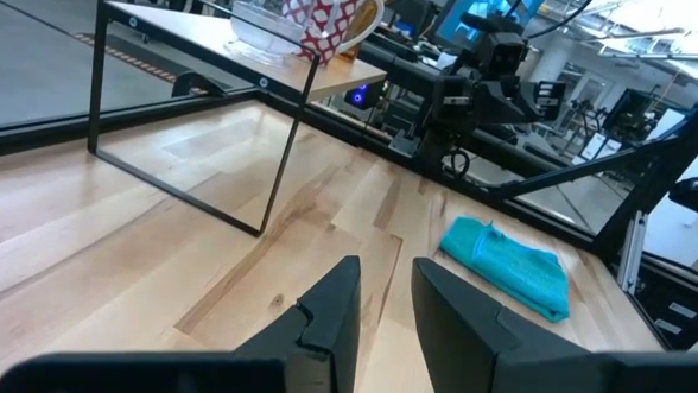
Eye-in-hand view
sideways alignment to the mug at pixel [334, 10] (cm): left: 3
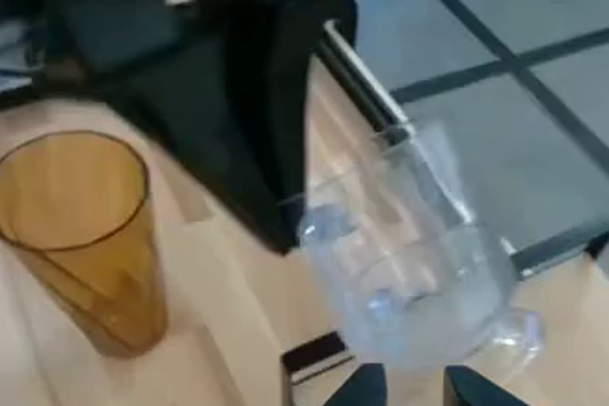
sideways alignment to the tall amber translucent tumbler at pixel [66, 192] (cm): left: 20
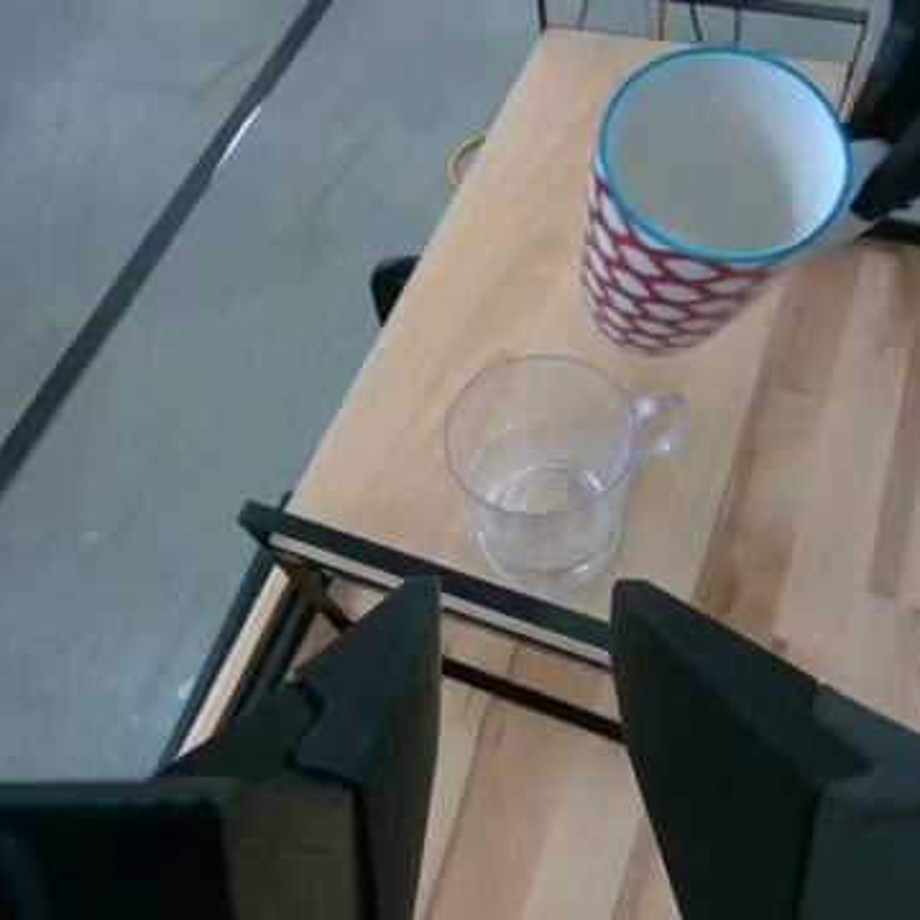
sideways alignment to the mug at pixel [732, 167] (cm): right: 9
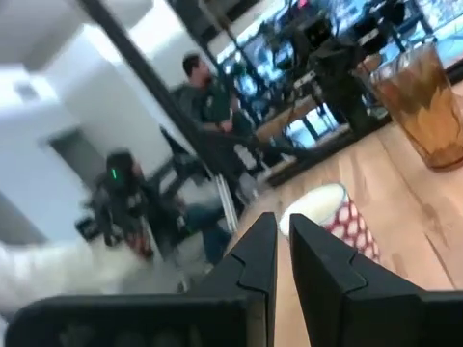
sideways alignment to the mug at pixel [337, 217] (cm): right: 6
